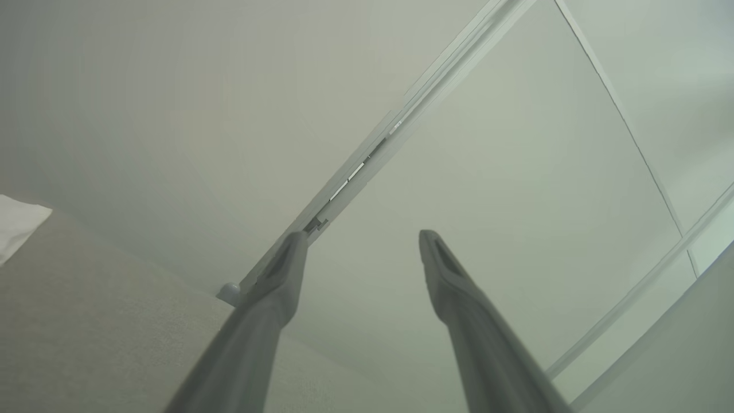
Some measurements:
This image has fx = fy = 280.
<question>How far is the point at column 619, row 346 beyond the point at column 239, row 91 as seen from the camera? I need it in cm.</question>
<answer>47.9cm</answer>
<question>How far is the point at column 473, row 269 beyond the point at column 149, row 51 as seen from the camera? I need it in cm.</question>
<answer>32.2cm</answer>
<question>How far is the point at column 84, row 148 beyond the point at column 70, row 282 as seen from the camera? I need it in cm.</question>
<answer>26.5cm</answer>
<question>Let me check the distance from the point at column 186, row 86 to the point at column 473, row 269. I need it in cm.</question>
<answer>82.2cm</answer>
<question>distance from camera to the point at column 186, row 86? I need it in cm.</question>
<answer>52.9cm</answer>
